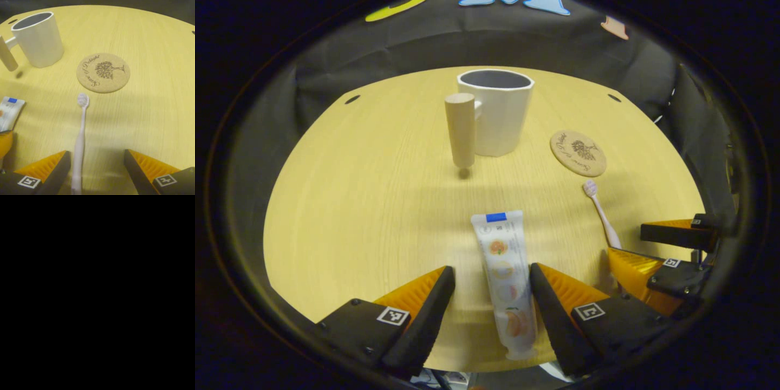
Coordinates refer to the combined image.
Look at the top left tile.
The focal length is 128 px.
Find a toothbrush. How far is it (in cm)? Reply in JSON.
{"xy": [80, 139], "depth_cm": 16.4}
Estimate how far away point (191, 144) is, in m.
0.15
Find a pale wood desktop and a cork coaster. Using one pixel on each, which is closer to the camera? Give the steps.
Pale wood desktop: at (179, 116), depth ≈ 17.0 cm
Cork coaster: at (103, 72), depth ≈ 21.5 cm
Depths: 17.0 < 21.5
Closer: pale wood desktop
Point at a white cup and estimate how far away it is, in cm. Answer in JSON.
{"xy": [39, 41], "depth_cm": 16.7}
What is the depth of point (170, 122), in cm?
16.7
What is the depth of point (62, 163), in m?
0.12
